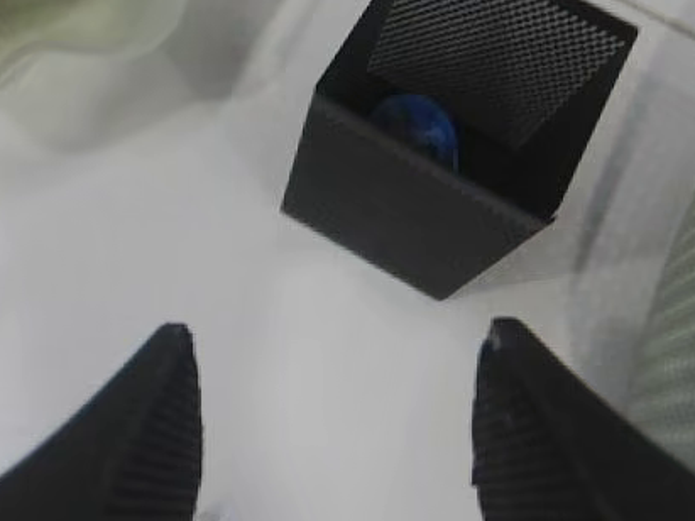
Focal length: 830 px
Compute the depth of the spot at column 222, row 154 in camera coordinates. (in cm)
32.1 cm
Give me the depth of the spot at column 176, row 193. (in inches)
12.4 in
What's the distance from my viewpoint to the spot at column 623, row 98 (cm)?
35.4 cm
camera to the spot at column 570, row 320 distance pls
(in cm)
32.5 cm
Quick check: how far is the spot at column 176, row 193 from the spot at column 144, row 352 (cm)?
21.4 cm
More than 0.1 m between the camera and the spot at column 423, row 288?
Yes
